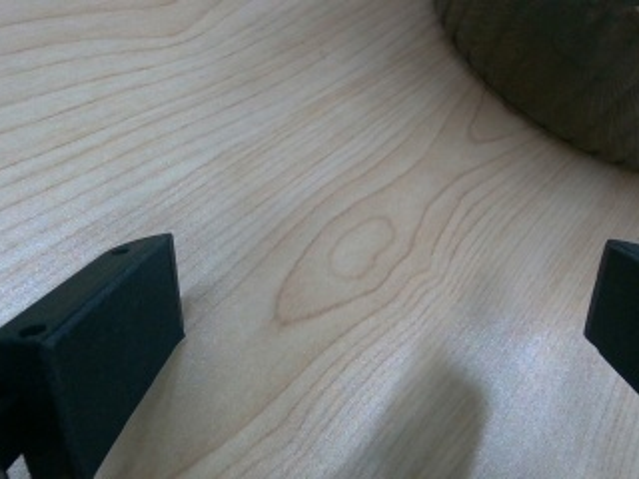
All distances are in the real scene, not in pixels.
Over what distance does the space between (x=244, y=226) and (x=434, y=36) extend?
0.413 feet

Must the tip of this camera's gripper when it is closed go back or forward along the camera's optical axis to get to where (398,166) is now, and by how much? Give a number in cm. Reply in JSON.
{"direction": "forward", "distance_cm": 2.6}

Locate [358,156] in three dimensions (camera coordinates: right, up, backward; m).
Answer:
(0.012, 0.026, -0.136)

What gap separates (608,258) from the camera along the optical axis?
0.08 metres

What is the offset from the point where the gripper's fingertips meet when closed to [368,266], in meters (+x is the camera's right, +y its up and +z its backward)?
(-0.003, 0.000, -0.004)

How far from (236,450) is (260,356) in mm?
20

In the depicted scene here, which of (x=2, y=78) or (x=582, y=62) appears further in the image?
(x=582, y=62)

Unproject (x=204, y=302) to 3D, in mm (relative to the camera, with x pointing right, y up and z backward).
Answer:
(-27, -15, -103)

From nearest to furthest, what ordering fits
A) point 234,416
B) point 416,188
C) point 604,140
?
point 234,416
point 416,188
point 604,140

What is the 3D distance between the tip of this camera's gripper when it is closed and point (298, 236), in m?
0.02

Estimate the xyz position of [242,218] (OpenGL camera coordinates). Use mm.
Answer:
(-20, 6, -116)

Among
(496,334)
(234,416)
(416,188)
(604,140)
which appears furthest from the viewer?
(604,140)

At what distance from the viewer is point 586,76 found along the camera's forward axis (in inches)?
5.68

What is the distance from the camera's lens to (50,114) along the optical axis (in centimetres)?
11.9

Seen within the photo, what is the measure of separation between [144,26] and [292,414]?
0.13 m

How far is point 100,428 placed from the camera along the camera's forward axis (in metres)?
0.06

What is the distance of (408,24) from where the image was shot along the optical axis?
18.1 cm

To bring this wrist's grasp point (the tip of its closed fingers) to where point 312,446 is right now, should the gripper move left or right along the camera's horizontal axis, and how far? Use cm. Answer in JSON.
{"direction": "left", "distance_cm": 1.7}

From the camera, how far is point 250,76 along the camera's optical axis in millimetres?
144

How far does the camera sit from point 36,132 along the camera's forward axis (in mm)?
116

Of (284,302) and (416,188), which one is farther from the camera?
(416,188)

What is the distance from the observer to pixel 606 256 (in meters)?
0.08

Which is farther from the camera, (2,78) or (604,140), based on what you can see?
(604,140)

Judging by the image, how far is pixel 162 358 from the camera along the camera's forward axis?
83 millimetres
